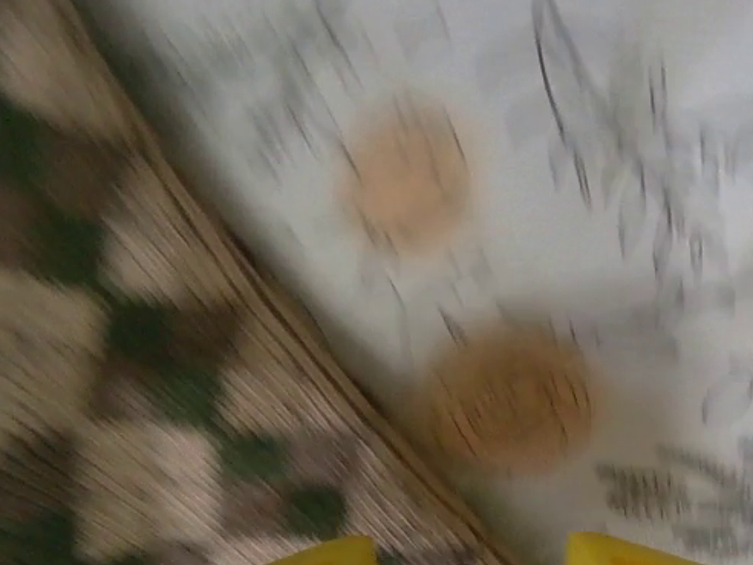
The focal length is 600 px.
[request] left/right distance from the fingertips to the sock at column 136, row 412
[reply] 56 mm to the left
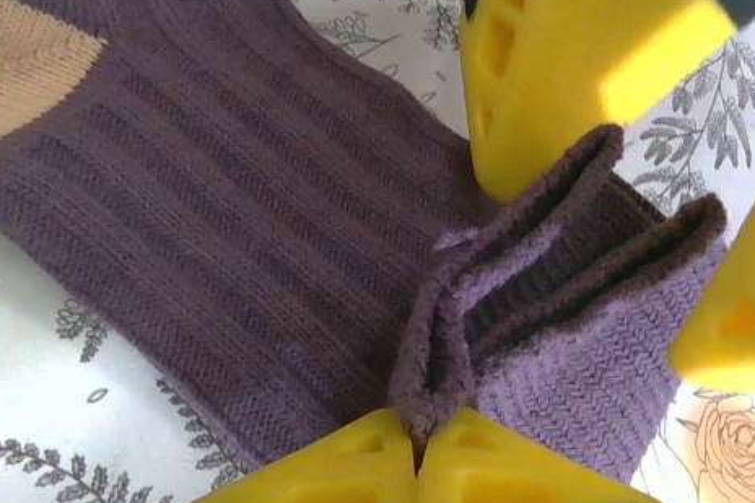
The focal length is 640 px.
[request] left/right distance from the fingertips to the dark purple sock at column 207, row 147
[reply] 41 mm to the left
